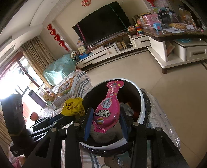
> Give the depth of the pink spoon-shaped packet at pixel 110,106 relative to the camera. Measure in meters. Return JSON.
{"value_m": 0.12}
> how much further is the spot at pixel 151,66 than the spot at pixel 115,154 from the cam
Measure in meters. Return JSON.
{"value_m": 0.82}
> Please tell me the depth of the spot at pixel 91,30 as seen from the camera. Measure in meters. Return JSON.
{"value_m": 1.42}
> For this image, is the camera closer to the spot at pixel 107,59 or not, when compared with the spot at pixel 136,41? Return JSON.
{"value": false}
> Quick check: how far is the spot at pixel 130,32 from the pink spoon-shaped packet at pixel 110,106 in meters? Return JSON.
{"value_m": 1.60}
> How far is the spot at pixel 130,32 from where the picture was taken in meters? Return JSON.
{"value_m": 1.18}
> Along the viewing direction, how far away is the spot at pixel 42,75 in meters? Return JSON.
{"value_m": 1.95}
